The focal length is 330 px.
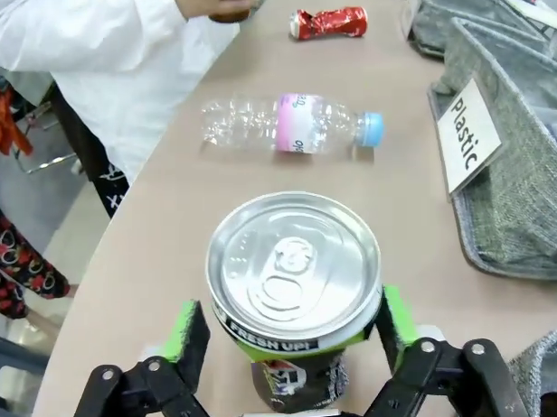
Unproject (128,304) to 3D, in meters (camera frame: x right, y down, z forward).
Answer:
(-0.112, 0.072, 0.221)

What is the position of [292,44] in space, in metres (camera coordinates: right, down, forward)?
(0.022, -0.259, 0.474)

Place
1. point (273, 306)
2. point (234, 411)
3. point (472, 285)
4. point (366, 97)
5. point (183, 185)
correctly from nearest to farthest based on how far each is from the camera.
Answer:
point (273, 306), point (234, 411), point (472, 285), point (183, 185), point (366, 97)

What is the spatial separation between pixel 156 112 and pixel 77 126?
0.33 m

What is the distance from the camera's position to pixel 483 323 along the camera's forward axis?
0.20 m

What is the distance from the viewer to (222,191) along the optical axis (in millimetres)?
286

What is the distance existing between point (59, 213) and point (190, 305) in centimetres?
175.3

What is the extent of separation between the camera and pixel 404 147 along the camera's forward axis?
316mm

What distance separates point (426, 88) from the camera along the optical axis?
1.285 feet

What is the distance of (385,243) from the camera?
247mm

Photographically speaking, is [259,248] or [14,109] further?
[14,109]

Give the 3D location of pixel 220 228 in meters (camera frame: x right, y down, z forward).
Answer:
(-0.019, 0.007, 0.108)

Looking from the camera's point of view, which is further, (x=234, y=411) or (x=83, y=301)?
(x=83, y=301)

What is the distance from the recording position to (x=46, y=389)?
0.569 ft

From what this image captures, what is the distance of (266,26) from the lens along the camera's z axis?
53.0 centimetres

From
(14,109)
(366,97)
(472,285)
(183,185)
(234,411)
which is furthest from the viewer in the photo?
(14,109)

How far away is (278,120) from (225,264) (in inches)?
8.24

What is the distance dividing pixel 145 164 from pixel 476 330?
33.3 centimetres

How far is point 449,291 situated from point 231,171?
0.21m

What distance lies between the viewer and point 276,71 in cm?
41.7

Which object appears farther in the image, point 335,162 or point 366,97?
point 366,97

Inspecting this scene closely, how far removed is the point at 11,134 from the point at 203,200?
1843 mm

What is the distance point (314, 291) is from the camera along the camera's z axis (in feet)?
0.30
